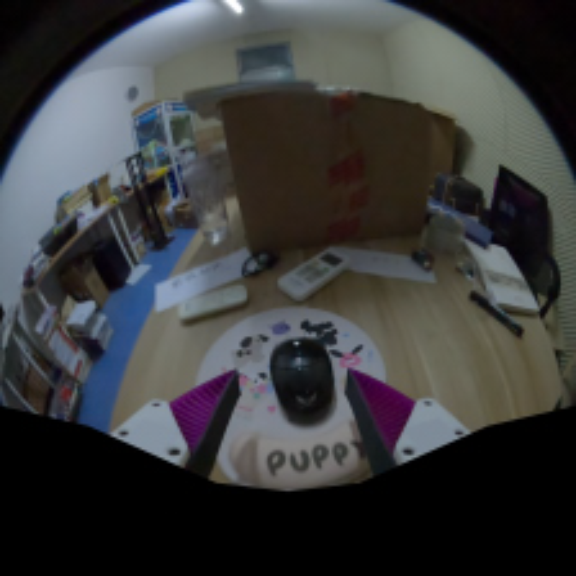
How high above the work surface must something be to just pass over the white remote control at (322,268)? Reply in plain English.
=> Its top is 19 millimeters up.
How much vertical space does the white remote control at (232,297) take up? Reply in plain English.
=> It's 15 millimeters tall.
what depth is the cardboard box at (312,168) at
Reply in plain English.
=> Estimated at 349 millimeters.
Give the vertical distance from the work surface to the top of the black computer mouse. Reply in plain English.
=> Its top is 52 millimeters up.
